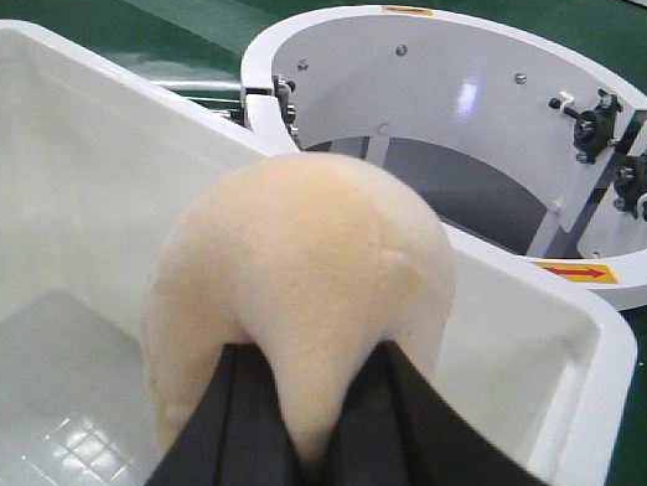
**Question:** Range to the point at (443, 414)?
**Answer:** 8.9 cm

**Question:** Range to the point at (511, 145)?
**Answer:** 106.0 cm

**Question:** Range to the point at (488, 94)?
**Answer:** 104.0 cm

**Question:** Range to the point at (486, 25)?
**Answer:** 101.4 cm

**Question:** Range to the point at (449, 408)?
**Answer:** 9.1 cm

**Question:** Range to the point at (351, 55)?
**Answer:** 100.7 cm

